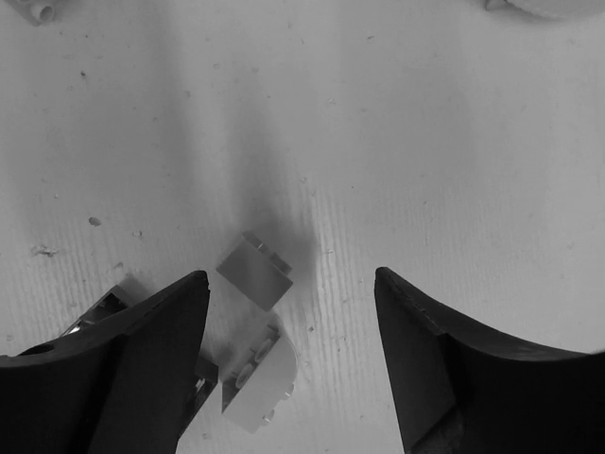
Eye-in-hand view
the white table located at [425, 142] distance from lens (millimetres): 217
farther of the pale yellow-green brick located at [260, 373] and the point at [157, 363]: pale yellow-green brick located at [260, 373]
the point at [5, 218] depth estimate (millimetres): 177
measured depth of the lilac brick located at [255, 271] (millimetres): 172
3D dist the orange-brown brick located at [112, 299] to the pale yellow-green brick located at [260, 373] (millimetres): 79
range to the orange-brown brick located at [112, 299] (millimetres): 178
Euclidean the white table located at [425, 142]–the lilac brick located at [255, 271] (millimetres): 125
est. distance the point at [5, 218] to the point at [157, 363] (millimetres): 136
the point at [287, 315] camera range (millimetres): 209
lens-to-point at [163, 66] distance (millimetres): 185
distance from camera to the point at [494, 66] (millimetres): 222
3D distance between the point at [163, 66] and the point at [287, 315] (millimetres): 145
